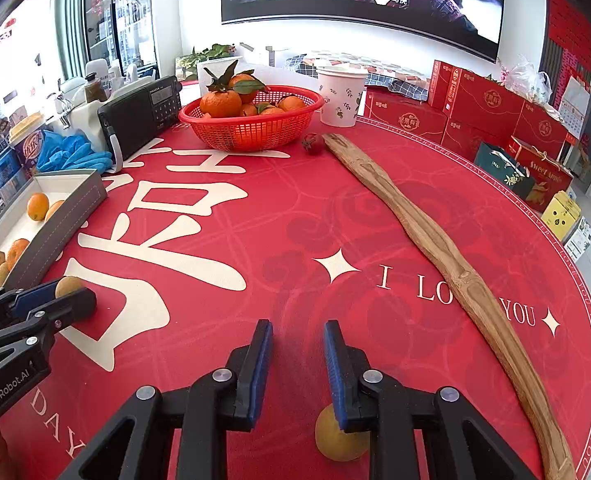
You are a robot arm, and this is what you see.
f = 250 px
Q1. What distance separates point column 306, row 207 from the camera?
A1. 20.0 centimetres

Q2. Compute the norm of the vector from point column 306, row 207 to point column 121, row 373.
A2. 17.4 centimetres

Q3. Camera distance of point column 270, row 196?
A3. 20.9 centimetres

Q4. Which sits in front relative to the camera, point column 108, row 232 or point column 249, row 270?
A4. Point column 249, row 270

